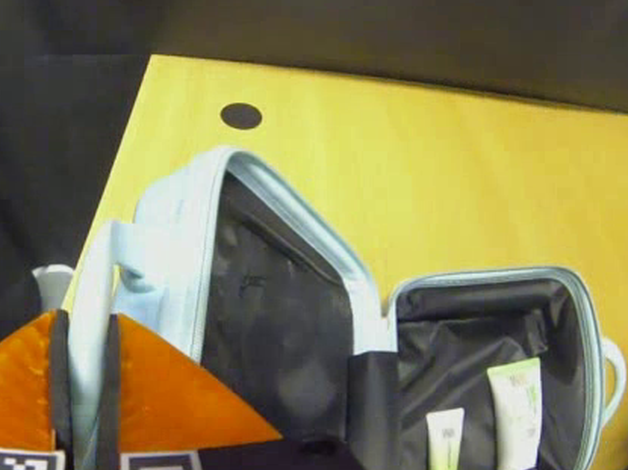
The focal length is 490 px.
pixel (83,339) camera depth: 11.9 cm.
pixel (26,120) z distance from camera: 63.4 cm.
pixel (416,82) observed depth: 70.8 cm.
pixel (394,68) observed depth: 68.2 cm.
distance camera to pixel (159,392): 10.3 cm.
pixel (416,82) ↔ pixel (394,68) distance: 4.9 cm.
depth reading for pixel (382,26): 61.6 cm.
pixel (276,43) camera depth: 62.8 cm.
